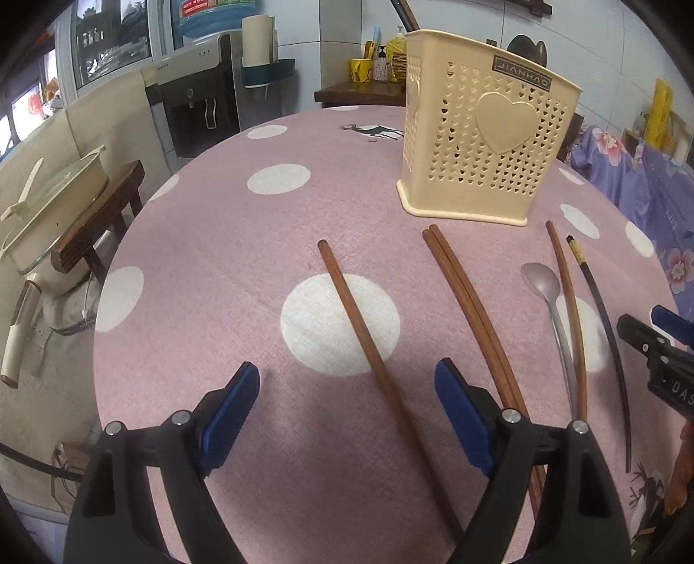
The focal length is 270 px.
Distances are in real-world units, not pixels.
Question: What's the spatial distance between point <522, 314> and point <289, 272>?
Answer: ~16.5 centimeters.

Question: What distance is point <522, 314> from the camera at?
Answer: ~15.6 centimeters.

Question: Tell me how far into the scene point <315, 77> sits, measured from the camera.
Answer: ~67.4 centimeters.

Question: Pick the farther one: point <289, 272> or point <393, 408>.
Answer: Point <289, 272>.

